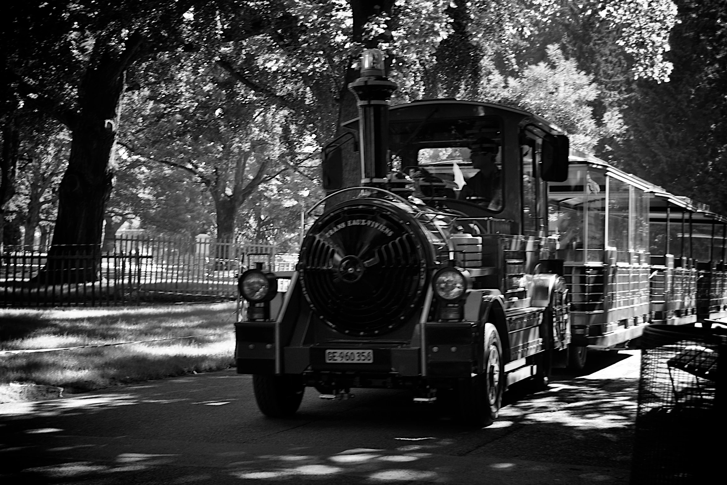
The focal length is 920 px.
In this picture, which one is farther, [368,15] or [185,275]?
[185,275]

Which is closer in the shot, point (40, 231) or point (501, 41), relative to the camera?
point (501, 41)

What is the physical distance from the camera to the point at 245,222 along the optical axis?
191 ft

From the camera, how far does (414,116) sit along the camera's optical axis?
938cm

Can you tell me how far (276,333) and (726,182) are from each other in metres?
41.0

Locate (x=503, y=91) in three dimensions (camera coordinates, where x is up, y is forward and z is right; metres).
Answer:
(5.74, 34.97, 5.34)

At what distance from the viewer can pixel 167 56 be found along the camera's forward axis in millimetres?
26516

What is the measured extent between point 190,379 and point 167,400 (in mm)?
1968

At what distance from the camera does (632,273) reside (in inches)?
581

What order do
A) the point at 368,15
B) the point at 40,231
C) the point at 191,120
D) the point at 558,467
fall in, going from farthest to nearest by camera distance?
the point at 40,231
the point at 191,120
the point at 368,15
the point at 558,467

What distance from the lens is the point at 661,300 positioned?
17219mm

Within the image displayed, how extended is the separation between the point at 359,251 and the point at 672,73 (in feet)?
142

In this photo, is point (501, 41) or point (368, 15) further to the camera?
point (501, 41)

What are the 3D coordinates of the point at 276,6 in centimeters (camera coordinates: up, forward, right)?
(547, 2134, -202)

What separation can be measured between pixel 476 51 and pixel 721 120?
26261 mm

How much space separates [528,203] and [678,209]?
35.3ft

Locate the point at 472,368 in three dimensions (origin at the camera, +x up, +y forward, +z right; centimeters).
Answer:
(-99, 727, 86)

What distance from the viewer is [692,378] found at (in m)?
4.96

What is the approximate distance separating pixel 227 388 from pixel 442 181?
3.52 meters

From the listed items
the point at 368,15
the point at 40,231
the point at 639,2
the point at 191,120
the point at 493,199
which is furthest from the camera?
the point at 40,231

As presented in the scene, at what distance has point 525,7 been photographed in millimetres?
25625

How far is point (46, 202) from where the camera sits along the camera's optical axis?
51.7 metres

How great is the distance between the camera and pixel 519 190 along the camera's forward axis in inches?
361
